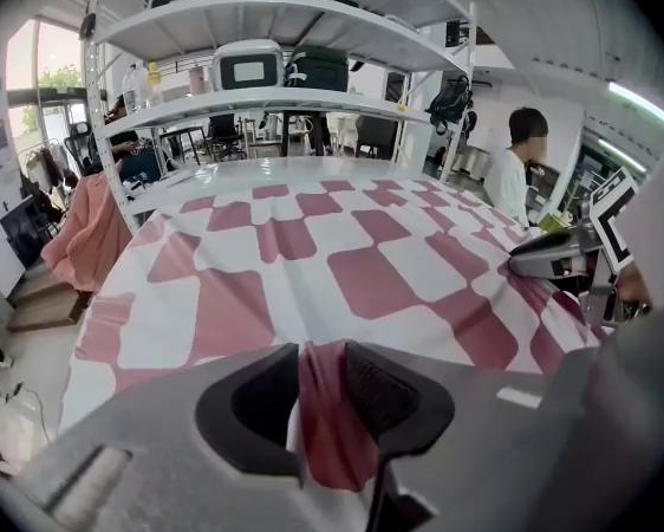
**From where the camera is, is the spot at (x=199, y=122) the more distant one compared to the spot at (x=420, y=170)?**
Yes

**Let me know the depth of the spot at (x=391, y=162).**
Roughly 1.47m

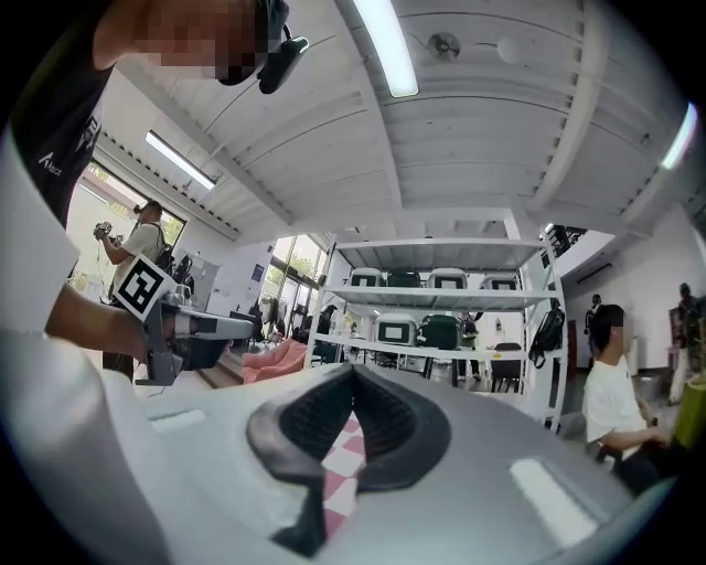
**From where the camera is, is the spot at (x=270, y=365) the more distant one compared to the spot at (x=293, y=141)?**
Yes

**Let me know the depth of the spot at (x=209, y=255).**
Roughly 2.97m

